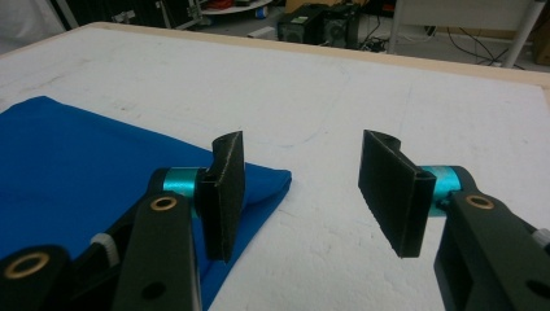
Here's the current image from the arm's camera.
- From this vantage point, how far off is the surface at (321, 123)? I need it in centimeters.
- 28.1 centimeters
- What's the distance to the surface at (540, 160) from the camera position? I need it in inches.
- 8.7 inches
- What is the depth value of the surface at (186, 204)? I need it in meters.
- 0.072 meters
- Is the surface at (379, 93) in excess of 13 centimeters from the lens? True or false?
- True
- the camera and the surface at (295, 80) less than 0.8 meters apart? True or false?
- True
